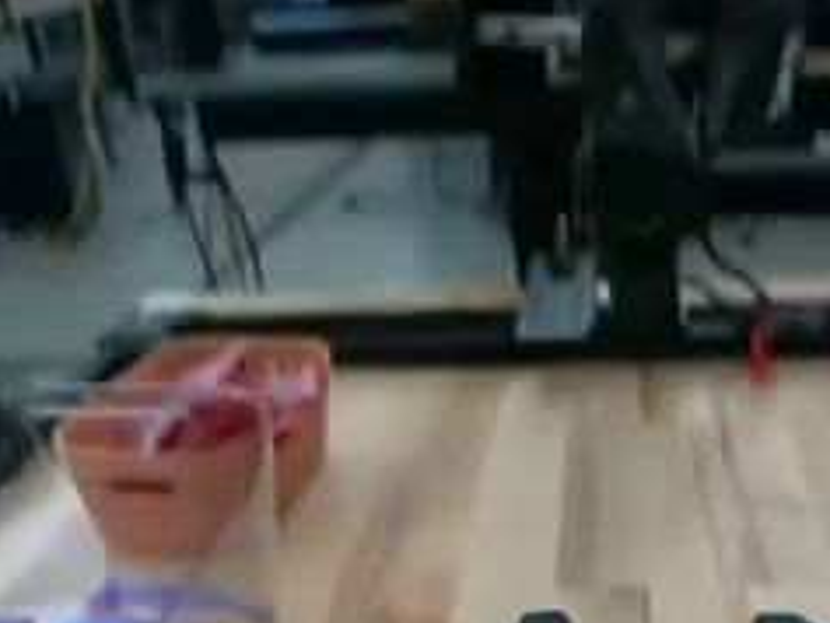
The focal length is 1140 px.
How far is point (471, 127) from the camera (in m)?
1.087
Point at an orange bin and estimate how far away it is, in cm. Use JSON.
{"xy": [159, 498], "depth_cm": 54.7}
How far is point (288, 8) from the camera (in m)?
1.312
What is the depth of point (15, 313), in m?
3.643
